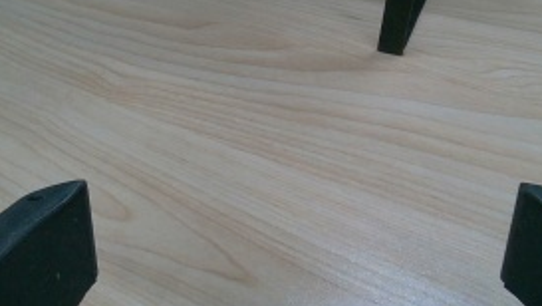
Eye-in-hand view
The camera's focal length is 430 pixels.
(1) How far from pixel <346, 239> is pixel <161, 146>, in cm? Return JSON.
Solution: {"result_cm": 6.5}
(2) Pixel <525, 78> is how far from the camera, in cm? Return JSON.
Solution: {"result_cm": 16.9}
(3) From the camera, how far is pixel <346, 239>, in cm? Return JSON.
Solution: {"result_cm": 11.6}
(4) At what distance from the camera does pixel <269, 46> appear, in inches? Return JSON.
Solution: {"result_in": 7.2}
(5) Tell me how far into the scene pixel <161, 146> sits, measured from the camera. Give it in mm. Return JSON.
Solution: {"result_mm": 139}
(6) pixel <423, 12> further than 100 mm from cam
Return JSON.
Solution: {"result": true}
